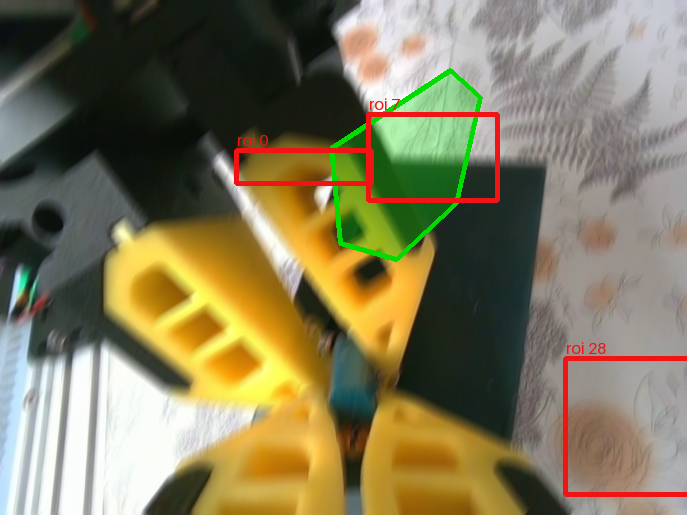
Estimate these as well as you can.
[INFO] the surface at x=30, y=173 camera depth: 3 inches.
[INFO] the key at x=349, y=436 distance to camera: 3 inches.
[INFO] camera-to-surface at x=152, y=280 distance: 3 inches.
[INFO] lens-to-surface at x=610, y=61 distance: 11 inches.
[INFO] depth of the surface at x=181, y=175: 4 inches.
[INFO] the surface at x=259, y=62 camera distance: 3 inches.
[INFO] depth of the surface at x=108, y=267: 3 inches.
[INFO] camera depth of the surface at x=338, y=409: 3 inches.
